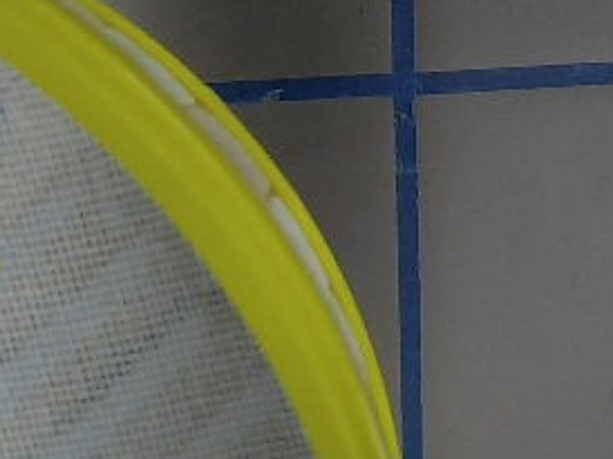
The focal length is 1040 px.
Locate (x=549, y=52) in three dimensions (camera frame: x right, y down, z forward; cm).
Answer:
(11.0, -8.0, 47.2)

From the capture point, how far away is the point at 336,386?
127 mm

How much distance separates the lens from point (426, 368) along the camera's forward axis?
0.497 meters

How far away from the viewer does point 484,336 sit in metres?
0.497

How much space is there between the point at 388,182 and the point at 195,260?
0.319 m

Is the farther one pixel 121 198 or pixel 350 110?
pixel 350 110

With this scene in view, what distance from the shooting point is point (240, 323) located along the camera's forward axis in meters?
0.165

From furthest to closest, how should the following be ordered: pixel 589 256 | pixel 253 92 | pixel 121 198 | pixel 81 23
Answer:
pixel 589 256 → pixel 253 92 → pixel 121 198 → pixel 81 23

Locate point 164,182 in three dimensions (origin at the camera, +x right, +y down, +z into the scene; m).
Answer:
(-0.017, -0.006, 0.122)

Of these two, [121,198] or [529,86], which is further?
[529,86]

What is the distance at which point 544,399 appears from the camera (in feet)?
1.660

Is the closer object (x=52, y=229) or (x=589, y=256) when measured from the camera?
(x=52, y=229)

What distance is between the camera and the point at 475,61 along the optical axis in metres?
0.470

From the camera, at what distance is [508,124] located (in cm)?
47.7

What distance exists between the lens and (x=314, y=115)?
18.41 inches

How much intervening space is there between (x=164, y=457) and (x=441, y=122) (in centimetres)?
32.1

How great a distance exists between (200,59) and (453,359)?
184mm

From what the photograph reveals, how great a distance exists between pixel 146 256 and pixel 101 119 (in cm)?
5.0

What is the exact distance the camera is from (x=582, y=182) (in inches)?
19.13

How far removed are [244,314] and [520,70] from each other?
37.2 centimetres

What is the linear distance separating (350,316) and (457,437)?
0.373m

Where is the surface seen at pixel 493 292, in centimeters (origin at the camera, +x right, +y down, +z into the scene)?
(8.8, 3.0, 49.2)

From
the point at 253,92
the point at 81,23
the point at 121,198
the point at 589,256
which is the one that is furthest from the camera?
the point at 589,256
